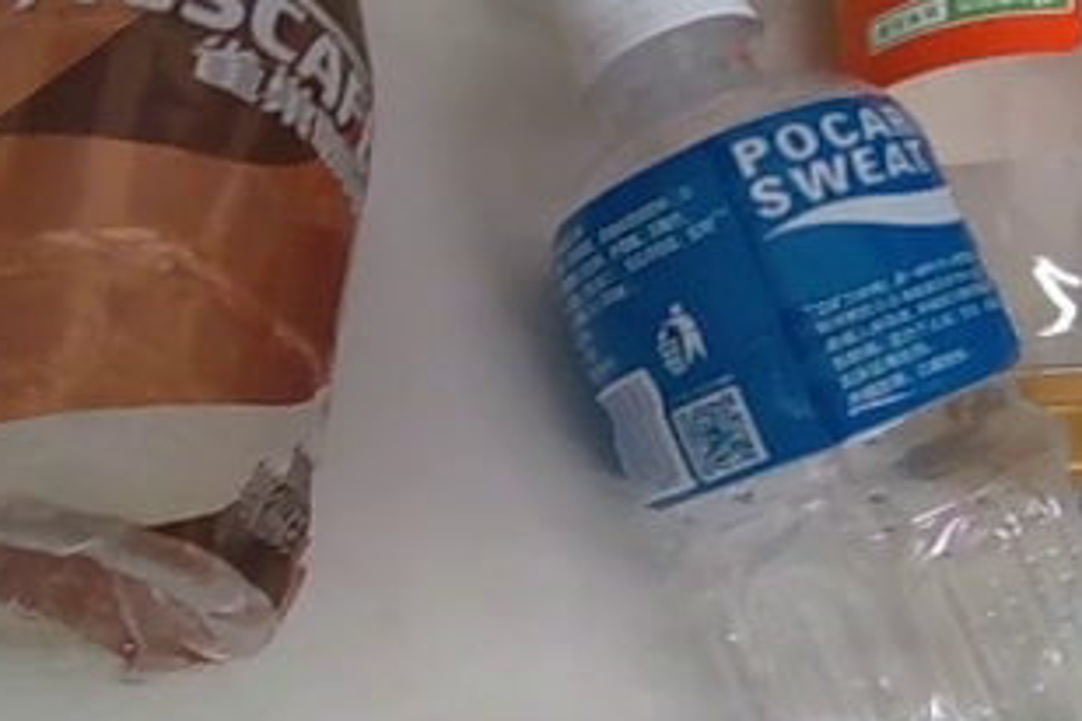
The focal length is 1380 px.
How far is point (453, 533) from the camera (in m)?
0.220
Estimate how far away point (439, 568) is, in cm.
21.7
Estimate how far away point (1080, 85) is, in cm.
24.0
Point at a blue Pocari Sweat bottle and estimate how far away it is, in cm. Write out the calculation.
Location: (793, 327)
Edge pixels: (656, 509), (1016, 354)
Size in the image = sqrt((1016 - 656)^2 + (509 - 354)^2) = 392 px
Actual size: about 5.8 cm
Depth = focal length * actual size / size in the image = 1380 * 5.8 / 392 = 20.4 cm
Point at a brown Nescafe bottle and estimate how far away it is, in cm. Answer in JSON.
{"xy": [61, 446], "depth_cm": 13.6}
